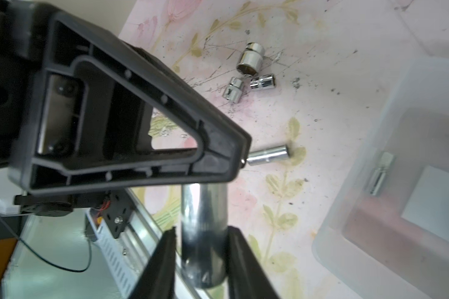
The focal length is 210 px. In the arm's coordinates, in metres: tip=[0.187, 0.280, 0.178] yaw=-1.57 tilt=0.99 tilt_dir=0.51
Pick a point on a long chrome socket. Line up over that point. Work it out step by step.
Long chrome socket: at (202, 217)
Going straight down, the gripper lands at: (200, 239)
Offset right in the image ~ 0.012 m
Offset up in the image ~ 0.010 m
Image right, in the arm's axes = (cos(yaw), sin(yaw)) = (cos(-1.57), sin(-1.57)) = (0.001, -1.000)
Image up, in the arm's axes = (-sin(yaw), cos(yaw)) = (1.000, 0.001)
Move = offset right * image right + offset up * image up = 0.012 * (0.001, -1.000) + 0.010 * (1.000, 0.001) = (0.010, -0.012) m
Target = tip + move = (0.187, 0.280) + (0.010, -0.012) = (0.197, 0.268) m
Length of the move = sqrt(0.010**2 + (-0.012)**2) = 0.016 m
Lined up before the move (within 0.02 m)? 0.016 < 0.02, so yes
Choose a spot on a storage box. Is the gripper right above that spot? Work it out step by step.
Storage box: at (371, 164)
Going straight down, the gripper lands at: (200, 239)
Offset right in the image ~ 0.076 m
Offset up in the image ~ 0.048 m
Image right, in the arm's axes = (cos(yaw), sin(yaw)) = (cos(-1.57), sin(-1.57)) = (0.001, -1.000)
Image up, in the arm's axes = (-sin(yaw), cos(yaw)) = (1.000, 0.001)
Move = offset right * image right + offset up * image up = 0.076 * (0.001, -1.000) + 0.048 * (1.000, 0.001) = (0.048, -0.076) m
Target = tip + move = (0.187, 0.280) + (0.048, -0.076) = (0.235, 0.204) m
Length of the move = sqrt(0.048**2 + (-0.076)**2) = 0.090 m
Lined up (within 0.02 m)? 0.090 >= 0.02, so no
